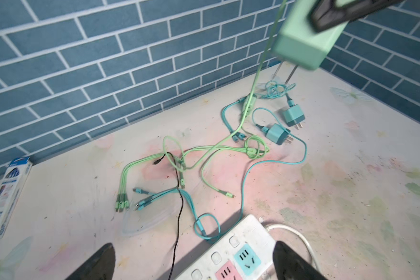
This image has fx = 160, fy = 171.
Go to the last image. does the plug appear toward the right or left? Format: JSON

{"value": "right"}

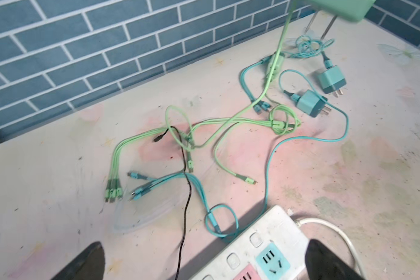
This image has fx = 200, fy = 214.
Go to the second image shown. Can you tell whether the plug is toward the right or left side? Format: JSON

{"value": "right"}

